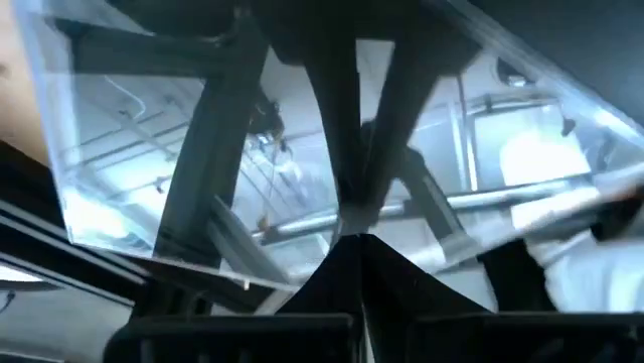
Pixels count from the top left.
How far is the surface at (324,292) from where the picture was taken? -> 0.066 meters
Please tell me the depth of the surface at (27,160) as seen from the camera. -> 0.135 meters
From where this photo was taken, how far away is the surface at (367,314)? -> 0.089 meters
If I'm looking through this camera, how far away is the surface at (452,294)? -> 0.065 meters
